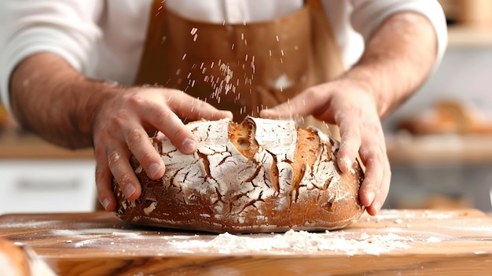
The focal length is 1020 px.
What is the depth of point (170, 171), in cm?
116.4
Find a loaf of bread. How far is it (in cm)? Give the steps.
Location: (247, 181)
Edge pixels: (113, 185), (361, 176)
Size in pixels = √((361 - 113)² + (185 - 176)²) = 248 px
Real size ≈ 28.0 cm
Depth = focal length · real size / size in pixels = 1020 · 28.0 / 248 = 115.2 cm
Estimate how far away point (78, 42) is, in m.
1.509
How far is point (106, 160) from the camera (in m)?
1.213
